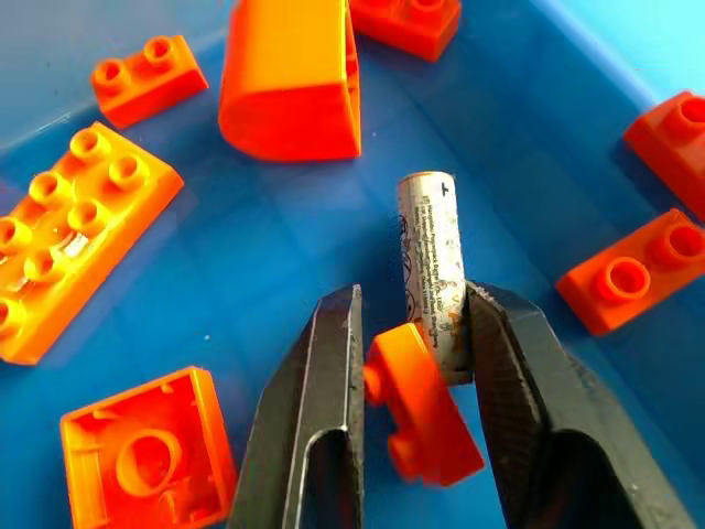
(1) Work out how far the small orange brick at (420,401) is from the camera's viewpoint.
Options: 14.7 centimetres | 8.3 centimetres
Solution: 8.3 centimetres
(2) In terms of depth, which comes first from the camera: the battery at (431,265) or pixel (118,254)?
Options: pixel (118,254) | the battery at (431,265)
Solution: the battery at (431,265)
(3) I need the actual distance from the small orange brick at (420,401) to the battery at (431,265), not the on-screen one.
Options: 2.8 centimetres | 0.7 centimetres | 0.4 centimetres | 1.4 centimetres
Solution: 2.8 centimetres
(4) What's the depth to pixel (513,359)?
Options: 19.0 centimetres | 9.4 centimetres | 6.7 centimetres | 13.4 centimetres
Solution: 6.7 centimetres
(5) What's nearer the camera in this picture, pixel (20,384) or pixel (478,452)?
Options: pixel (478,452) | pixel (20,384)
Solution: pixel (478,452)
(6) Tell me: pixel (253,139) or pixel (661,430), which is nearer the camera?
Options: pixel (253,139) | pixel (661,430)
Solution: pixel (661,430)
